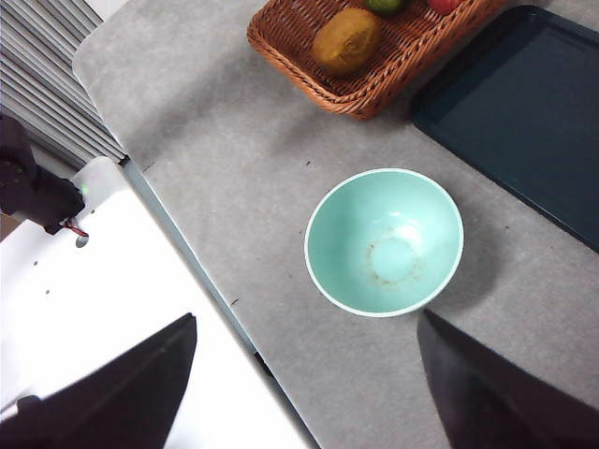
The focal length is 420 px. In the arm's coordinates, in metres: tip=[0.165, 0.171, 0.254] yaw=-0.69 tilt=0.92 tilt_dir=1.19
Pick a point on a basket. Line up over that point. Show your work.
Basket: at (277, 28)
Where the gripper would land: (421, 402)
Error right in the image: about -0.103 m
Error up in the image: about 0.386 m
Image right, in the arm's axes = (cos(yaw), sin(yaw)) = (cos(-0.69), sin(-0.69)) = (0.771, -0.637)
Image up, in the arm's axes = (-sin(yaw), cos(yaw)) = (0.637, 0.771)
Move = error right * image right + error up * image up = -0.103 * (0.771, -0.637) + 0.386 * (0.637, 0.771) = (0.166, 0.363) m
New position = tip + move = (0.165, 0.171) + (0.166, 0.363) = (0.331, 0.534) m
Length of the move = sqrt(0.166^2 + 0.363^2) = 0.399 m
Lined up already (within 0.02 m)? 0.399 >= 0.02, so no
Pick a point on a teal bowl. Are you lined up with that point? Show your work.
Teal bowl: at (384, 245)
Where the gripper would land: (421, 402)
Error right in the image: about -0.015 m
Error up in the image: about 0.128 m
Image right, in the arm's axes = (cos(yaw), sin(yaw)) = (cos(-0.69), sin(-0.69)) = (0.771, -0.637)
Image up, in the arm's axes = (-sin(yaw), cos(yaw)) = (0.637, 0.771)
Move = error right * image right + error up * image up = -0.015 * (0.771, -0.637) + 0.128 * (0.637, 0.771) = (0.070, 0.108) m
New position = tip + move = (0.165, 0.171) + (0.070, 0.108) = (0.235, 0.279) m
Length of the move = sqrt(0.070^2 + 0.108^2) = 0.129 m
Lined up (within 0.02 m)? 0.129 >= 0.02, so no
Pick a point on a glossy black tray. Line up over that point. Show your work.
Glossy black tray: at (512, 105)
Where the gripper would land: (421, 402)
Error right in the image: about 0.112 m
Error up in the image: about 0.241 m
Image right, in the arm's axes = (cos(yaw), sin(yaw)) = (cos(-0.69), sin(-0.69)) = (0.771, -0.637)
Image up, in the arm's axes = (-sin(yaw), cos(yaw)) = (0.637, 0.771)
Move = error right * image right + error up * image up = 0.112 * (0.771, -0.637) + 0.241 * (0.637, 0.771) = (0.240, 0.114) m
New position = tip + move = (0.165, 0.171) + (0.240, 0.114) = (0.405, 0.285) m
Length of the move = sqrt(0.240^2 + 0.114^2) = 0.266 m
Lined up already (within 0.02 m)? 0.266 >= 0.02, so no
